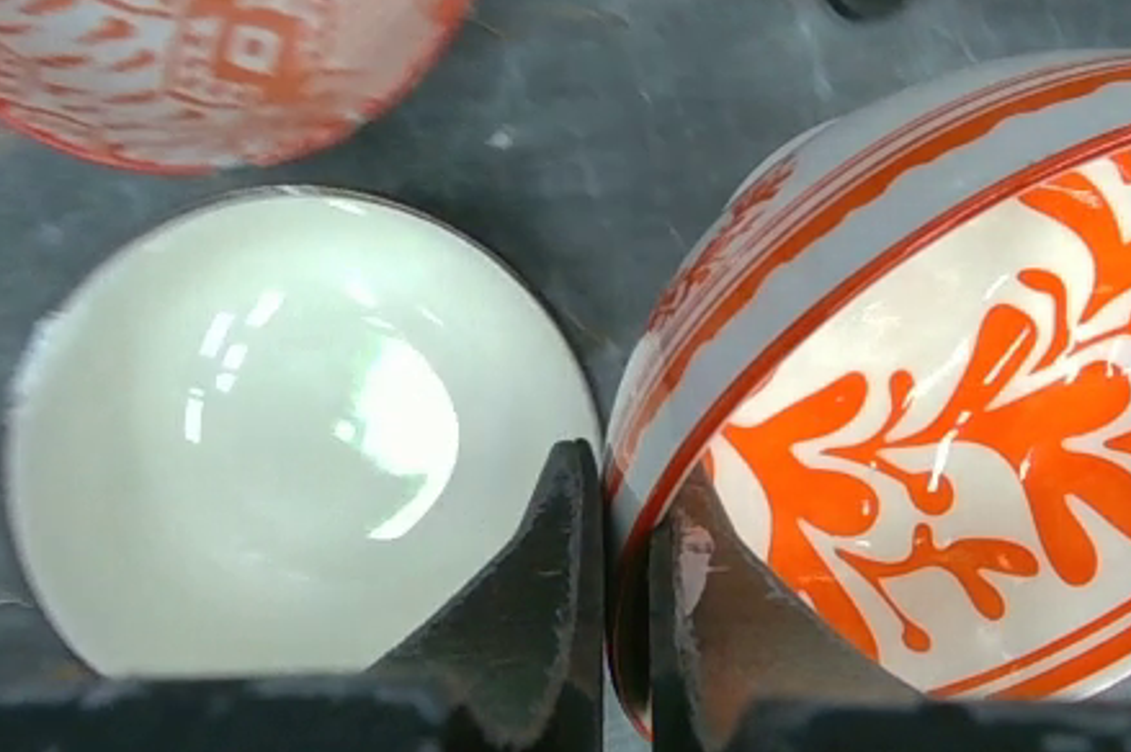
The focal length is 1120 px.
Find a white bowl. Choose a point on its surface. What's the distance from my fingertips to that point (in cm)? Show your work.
Where the fingertips would meet: at (631, 472), depth ≈ 14.9 cm
White bowl: at (297, 382), depth ≈ 25.0 cm
Ahead = object depth - fingertip depth = 25.0 - 14.9 = 10.1 cm
Right of the fingertips ≈ -7.6 cm
Down from the fingertips ≈ -0.8 cm
Distance = √(ahead² + right² + down²) = √(10.1² + (-7.6)² + (-0.8)²) = 12.7 cm
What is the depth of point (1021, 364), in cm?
18.0
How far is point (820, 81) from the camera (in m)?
0.28
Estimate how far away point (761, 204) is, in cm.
12.2
